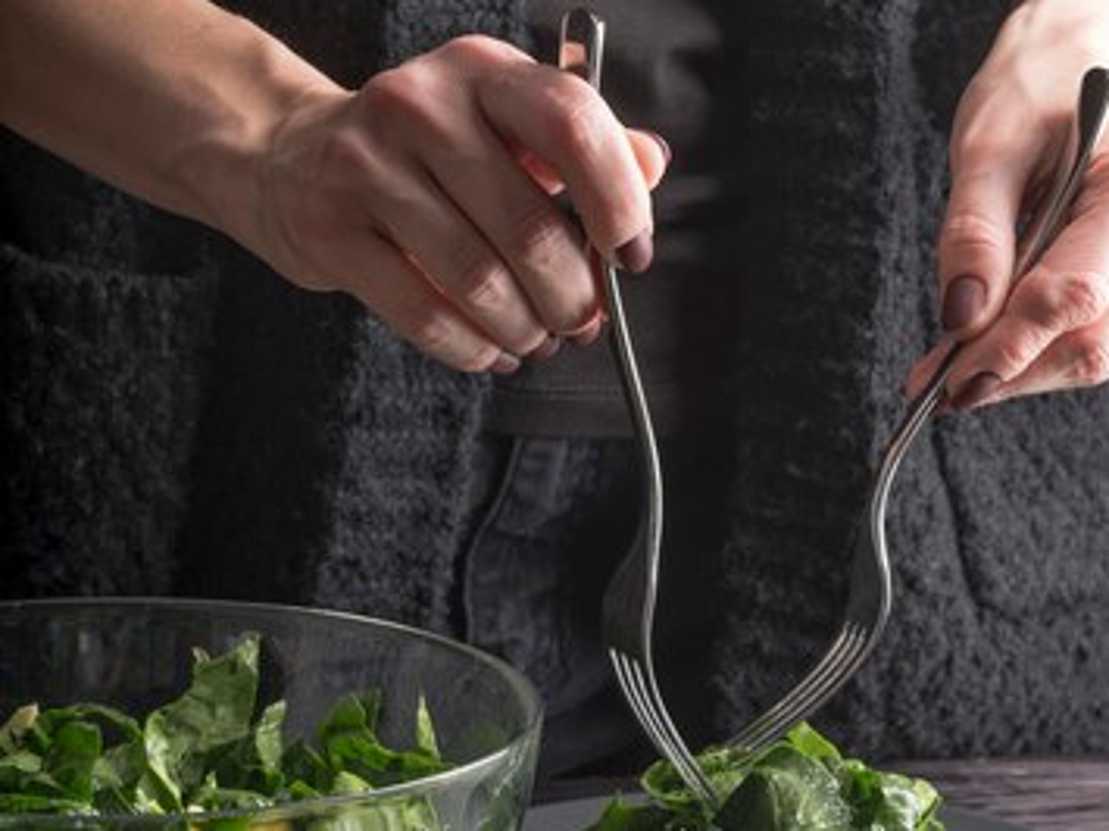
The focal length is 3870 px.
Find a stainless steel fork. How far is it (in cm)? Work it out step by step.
Position in the image: (648, 538)
Edges: (579, 7), (704, 801)
Size in the image = √((704 - 579)² + (801 - 7)²) = 804 px
Actual size ≈ 21.3 cm
Distance from the camera = focal length × actual size / size in the image = 3870 × 21.3 / 804 = 102.5 cm
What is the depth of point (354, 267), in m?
1.071
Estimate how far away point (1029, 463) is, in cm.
137.5
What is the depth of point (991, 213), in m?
1.101
